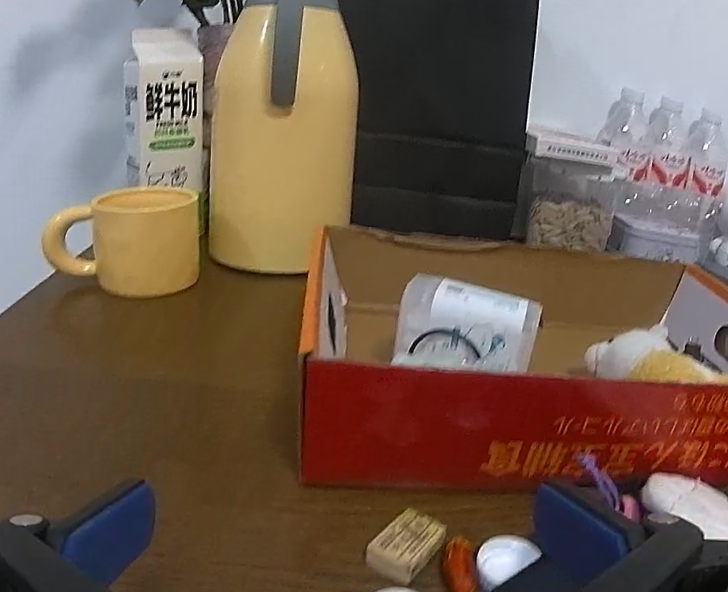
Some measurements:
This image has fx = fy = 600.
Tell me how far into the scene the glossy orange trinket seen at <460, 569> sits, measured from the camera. 22.3 centimeters
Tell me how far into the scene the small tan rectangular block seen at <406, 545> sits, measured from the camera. 23.1 centimeters
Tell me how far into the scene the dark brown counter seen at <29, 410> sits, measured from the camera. 31.1 centimeters
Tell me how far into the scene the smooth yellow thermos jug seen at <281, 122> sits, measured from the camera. 50.0 centimeters
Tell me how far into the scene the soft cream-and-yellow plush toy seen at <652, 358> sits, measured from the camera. 31.9 centimeters
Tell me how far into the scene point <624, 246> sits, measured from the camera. 67.4 centimeters
